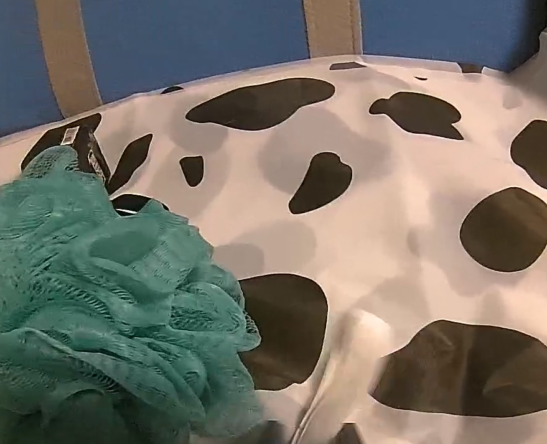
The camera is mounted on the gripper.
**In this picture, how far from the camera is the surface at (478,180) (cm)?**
24

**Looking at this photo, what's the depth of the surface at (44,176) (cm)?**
14

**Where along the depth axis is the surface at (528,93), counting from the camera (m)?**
0.33

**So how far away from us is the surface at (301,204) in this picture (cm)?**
25

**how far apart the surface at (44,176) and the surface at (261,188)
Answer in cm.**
14

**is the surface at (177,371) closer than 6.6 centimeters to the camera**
no

